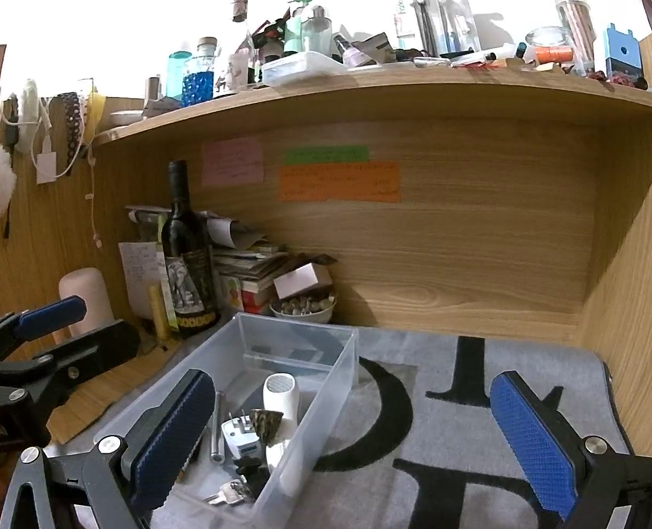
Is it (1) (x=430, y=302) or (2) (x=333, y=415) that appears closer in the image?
(2) (x=333, y=415)

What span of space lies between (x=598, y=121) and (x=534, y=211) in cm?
17.7

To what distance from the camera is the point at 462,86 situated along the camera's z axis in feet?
0.804

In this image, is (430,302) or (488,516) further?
(430,302)

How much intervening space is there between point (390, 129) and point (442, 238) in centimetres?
18.7

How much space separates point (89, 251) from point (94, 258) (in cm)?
1.6

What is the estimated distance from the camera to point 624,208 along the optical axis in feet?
0.932

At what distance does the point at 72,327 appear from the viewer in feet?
1.297

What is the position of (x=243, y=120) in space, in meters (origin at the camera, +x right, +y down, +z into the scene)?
(-0.116, -0.200, 0.419)

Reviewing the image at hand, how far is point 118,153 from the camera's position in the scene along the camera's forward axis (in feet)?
1.616

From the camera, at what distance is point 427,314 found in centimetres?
53.0

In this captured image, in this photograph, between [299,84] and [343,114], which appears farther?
[343,114]

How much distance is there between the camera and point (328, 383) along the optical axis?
0.288m

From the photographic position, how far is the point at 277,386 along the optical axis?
332 millimetres

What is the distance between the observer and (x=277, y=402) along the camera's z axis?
31.0cm

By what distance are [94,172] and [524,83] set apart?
2.006ft

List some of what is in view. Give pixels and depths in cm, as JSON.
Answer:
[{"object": "grey lettered mat", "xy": [414, 491], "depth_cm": 22.9}]

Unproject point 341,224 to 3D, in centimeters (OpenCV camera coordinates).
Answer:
(2.4, -6.7, 54.7)
